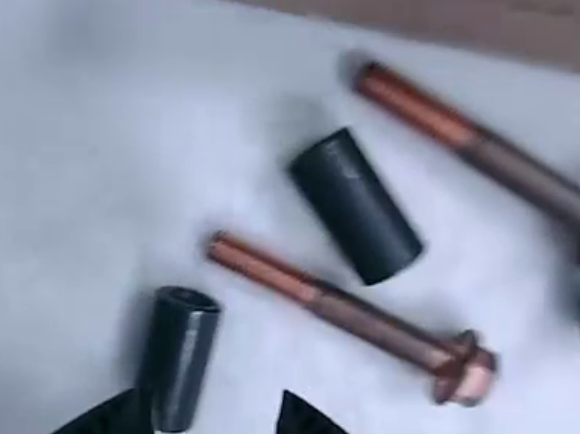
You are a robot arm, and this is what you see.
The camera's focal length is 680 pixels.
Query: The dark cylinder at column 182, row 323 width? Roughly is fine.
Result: 15 mm
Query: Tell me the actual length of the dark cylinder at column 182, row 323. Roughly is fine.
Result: 36 mm
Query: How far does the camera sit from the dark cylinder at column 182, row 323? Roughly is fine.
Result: 162 mm
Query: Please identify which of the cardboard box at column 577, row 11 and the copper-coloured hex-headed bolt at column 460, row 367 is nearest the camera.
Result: the cardboard box
